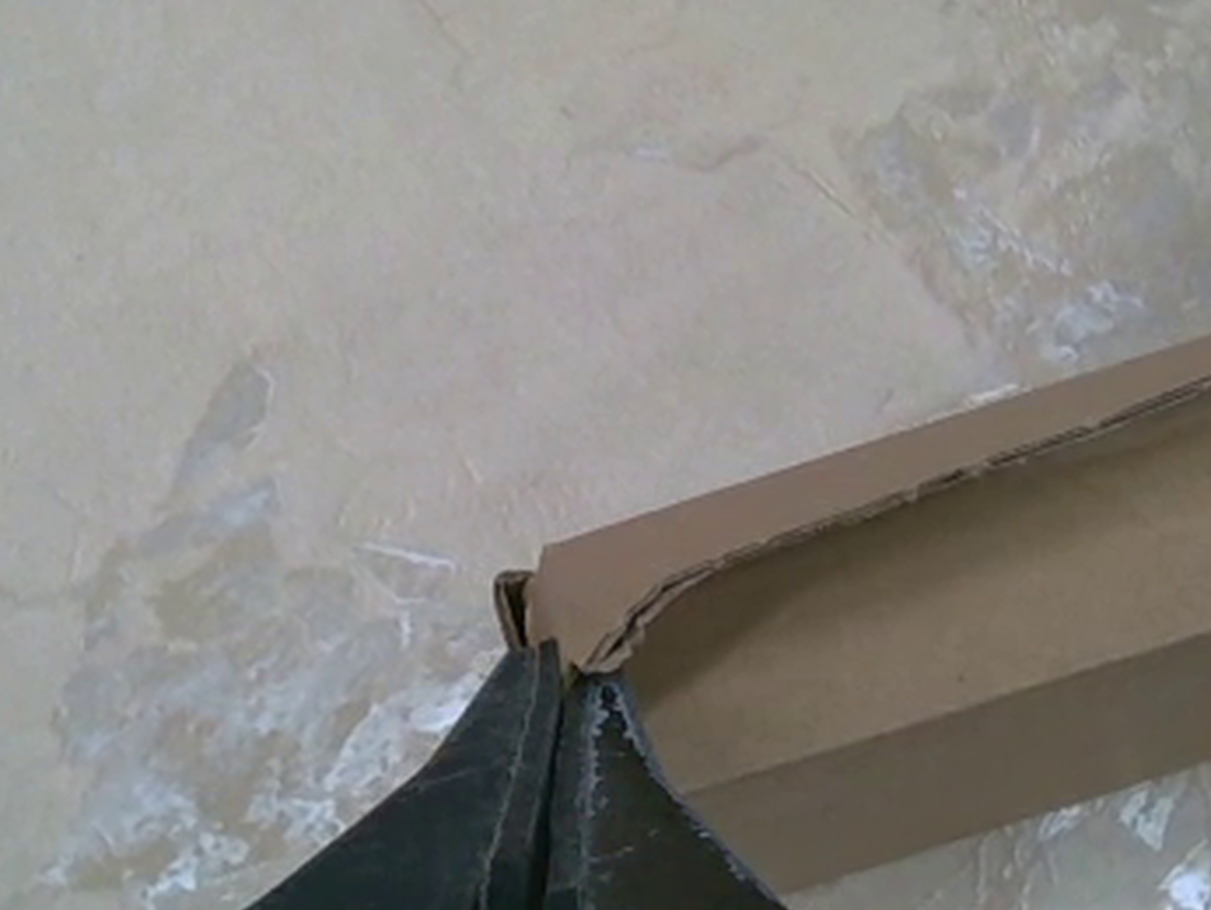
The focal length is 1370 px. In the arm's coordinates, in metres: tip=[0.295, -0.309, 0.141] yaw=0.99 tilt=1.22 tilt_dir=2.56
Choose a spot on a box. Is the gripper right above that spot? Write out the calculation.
Box: pixel (1013, 610)
Where the gripper would land: (599, 833)
Gap right in the image ≈ 0.050 m
Gap up in the image ≈ 0.010 m
Image right, in the arm's axes = (cos(yaw), sin(yaw)) = (cos(0.99), sin(0.99)) = (0.549, 0.836)
Image up, in the arm's axes = (-sin(yaw), cos(yaw)) = (-0.836, 0.549)
Move = gap right · image right + gap up · image up = 0.050 · (0.549, 0.836) + 0.010 · (-0.836, 0.549) = (0.019, 0.047) m
Target = tip + move = (0.295, -0.309) + (0.019, 0.047) = (0.314, -0.262) m
Distance to move = √(0.019² + 0.047²) = 0.051 m
Lined up (within 0.02 m)? 0.051 ≥ 0.02, so no
